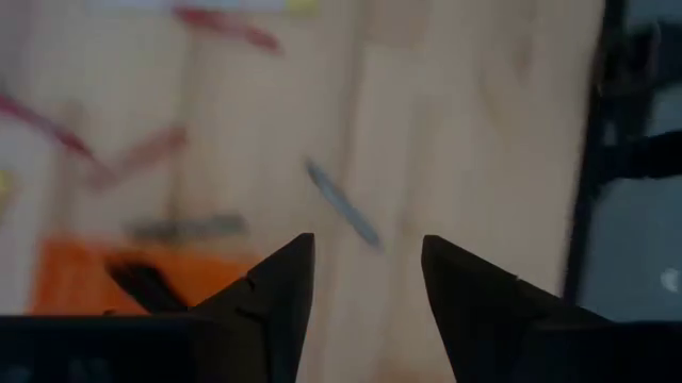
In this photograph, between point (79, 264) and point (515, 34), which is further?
point (515, 34)

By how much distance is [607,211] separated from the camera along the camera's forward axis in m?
0.300

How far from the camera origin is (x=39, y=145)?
0.260 m

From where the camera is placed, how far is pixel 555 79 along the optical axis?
11.54 inches

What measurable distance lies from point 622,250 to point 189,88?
393 millimetres

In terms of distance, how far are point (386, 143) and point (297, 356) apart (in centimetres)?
21.7

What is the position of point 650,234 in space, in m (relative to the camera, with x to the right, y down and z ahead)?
(0.274, 0.036, 0.304)

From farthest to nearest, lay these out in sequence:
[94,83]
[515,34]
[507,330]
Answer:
[515,34]
[94,83]
[507,330]

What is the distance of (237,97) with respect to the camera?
0.891 ft

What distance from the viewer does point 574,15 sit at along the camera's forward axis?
11.53 inches

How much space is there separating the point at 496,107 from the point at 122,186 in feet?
1.014

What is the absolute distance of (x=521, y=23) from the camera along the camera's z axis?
289 mm

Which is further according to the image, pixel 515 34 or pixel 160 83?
pixel 515 34

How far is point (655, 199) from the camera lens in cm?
30.3

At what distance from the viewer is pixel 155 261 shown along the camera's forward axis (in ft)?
0.882

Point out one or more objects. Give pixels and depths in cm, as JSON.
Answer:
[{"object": "grey pen", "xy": [343, 202], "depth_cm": 28.1}, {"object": "black pen", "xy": [144, 285], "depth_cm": 26.6}]

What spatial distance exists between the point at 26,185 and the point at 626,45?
1.555ft

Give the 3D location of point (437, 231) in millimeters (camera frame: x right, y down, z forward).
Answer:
(79, 31, 288)
